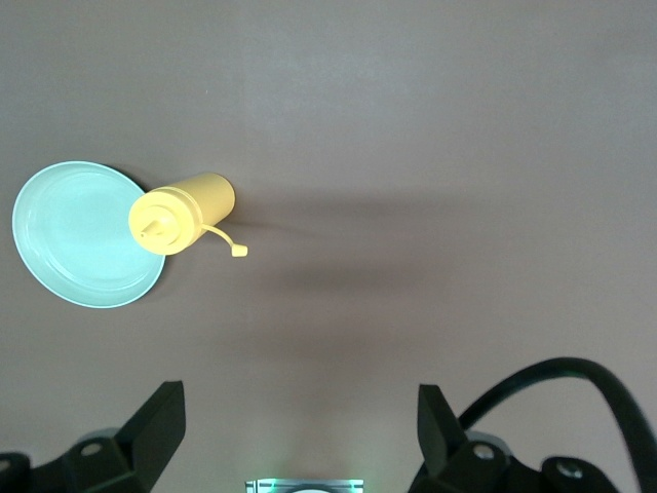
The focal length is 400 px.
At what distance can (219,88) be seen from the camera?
1.599ft

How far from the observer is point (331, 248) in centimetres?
54.4

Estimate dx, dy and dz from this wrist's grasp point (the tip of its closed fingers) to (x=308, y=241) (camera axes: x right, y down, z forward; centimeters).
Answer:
(-2.0, -6.8, 37.8)

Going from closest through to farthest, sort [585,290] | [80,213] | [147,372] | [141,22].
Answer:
1. [141,22]
2. [80,213]
3. [585,290]
4. [147,372]

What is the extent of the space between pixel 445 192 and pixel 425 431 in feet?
1.398

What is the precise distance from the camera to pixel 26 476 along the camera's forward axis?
0.101 metres

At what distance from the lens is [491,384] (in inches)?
23.85

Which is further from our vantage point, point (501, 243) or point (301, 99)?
point (501, 243)

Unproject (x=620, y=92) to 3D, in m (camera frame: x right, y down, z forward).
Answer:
(0.359, -0.193, 0.488)

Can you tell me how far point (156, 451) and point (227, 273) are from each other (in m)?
0.440

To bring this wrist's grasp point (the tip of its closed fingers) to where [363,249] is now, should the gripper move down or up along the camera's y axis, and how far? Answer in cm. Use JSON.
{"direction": "up", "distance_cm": 5.9}

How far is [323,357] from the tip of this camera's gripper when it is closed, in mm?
442

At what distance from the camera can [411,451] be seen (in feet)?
2.106

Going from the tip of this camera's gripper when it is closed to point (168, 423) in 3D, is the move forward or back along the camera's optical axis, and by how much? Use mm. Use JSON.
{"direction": "back", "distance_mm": 29}

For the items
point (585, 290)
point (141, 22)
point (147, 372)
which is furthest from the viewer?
point (147, 372)

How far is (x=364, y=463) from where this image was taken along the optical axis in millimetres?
649

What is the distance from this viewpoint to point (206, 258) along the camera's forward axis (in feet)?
1.803

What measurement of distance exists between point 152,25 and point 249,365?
18.45 inches

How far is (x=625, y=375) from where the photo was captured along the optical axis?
60.0 cm

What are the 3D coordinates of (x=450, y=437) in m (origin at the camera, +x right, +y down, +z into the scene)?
(0.034, 0.055, 0.114)

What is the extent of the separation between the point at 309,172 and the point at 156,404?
0.415m

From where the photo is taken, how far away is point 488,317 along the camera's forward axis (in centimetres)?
57.4

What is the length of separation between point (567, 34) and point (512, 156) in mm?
151

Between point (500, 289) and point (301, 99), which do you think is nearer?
point (301, 99)

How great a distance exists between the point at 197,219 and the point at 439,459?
32.1 cm

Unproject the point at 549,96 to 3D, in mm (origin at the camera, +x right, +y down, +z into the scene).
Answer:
(272, -189, 489)

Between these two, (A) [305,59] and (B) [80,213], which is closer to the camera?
(A) [305,59]
